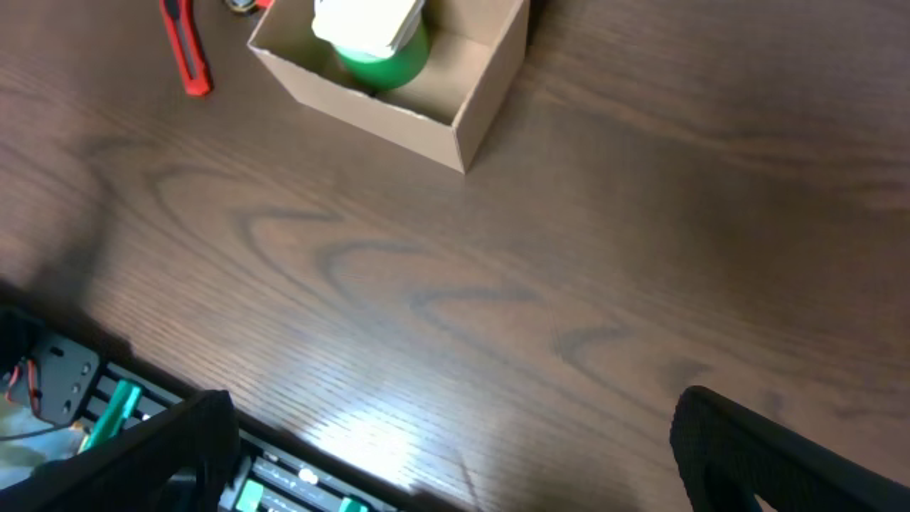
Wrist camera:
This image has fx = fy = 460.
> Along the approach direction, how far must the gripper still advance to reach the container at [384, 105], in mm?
296 mm
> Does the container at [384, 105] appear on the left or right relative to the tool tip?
Left
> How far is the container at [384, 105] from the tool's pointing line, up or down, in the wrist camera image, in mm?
Up: 28 mm
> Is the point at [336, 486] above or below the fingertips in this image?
Below
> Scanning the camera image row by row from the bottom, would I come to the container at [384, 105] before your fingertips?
No
